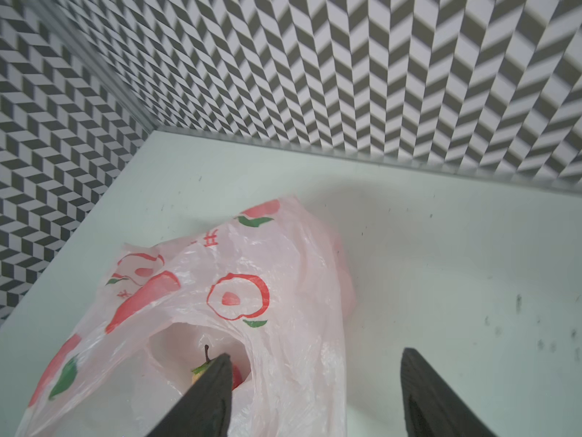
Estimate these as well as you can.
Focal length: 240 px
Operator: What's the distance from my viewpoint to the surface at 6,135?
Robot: Around 477 mm
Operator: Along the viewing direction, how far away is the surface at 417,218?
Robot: Around 350 mm
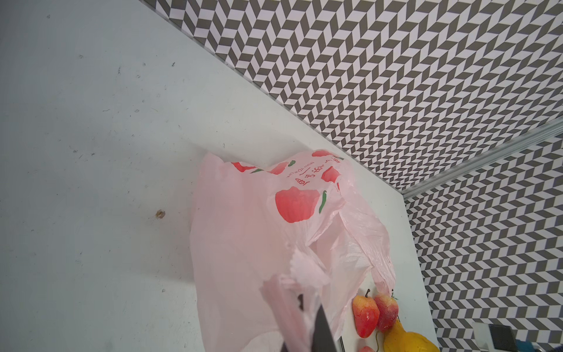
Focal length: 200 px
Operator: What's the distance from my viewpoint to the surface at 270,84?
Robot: Around 528 mm
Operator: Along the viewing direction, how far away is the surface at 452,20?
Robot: Around 433 mm
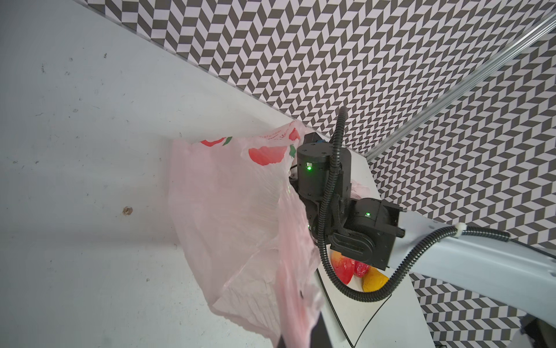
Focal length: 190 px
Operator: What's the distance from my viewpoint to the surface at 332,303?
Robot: Around 417 mm
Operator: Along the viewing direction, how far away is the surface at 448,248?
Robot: Around 206 mm
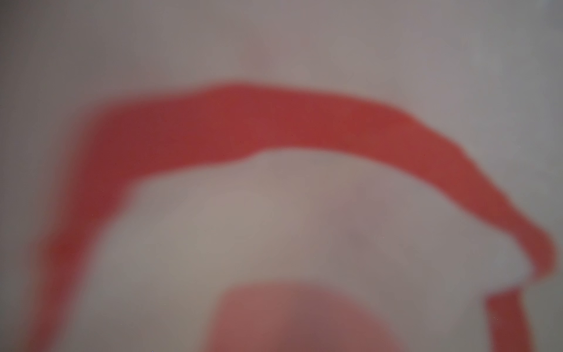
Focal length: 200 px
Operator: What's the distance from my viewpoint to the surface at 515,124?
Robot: Around 146 mm
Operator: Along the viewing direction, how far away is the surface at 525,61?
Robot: Around 152 mm
